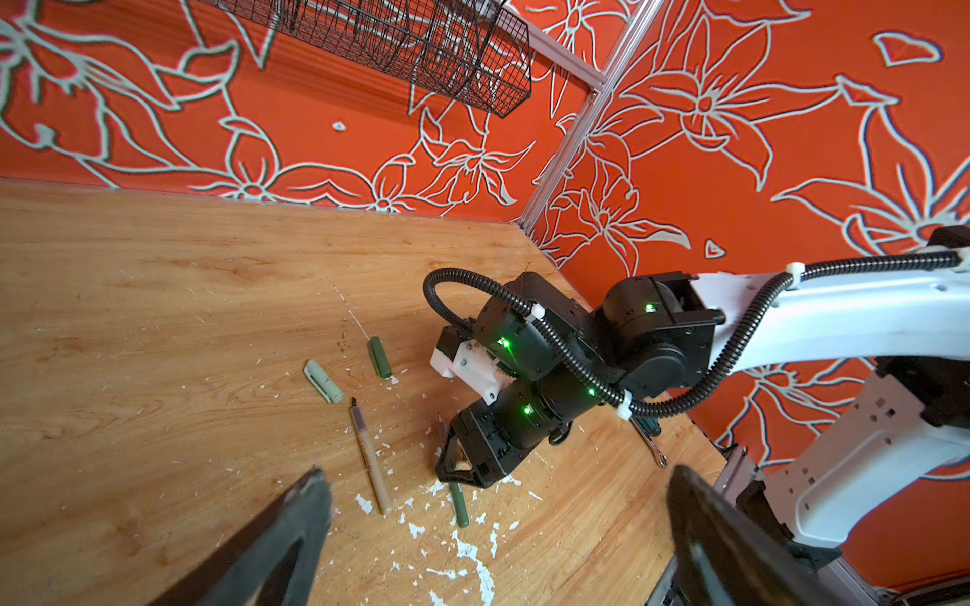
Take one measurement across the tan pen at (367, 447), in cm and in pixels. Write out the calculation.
Physical size: about 12.1 cm
Endpoints: (352, 398), (387, 512)
Size in the image = sqrt((387 - 352)^2 + (512 - 398)^2) = 119 px
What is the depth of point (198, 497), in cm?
28.2
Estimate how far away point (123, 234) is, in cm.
41.4
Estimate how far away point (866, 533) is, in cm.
58.5
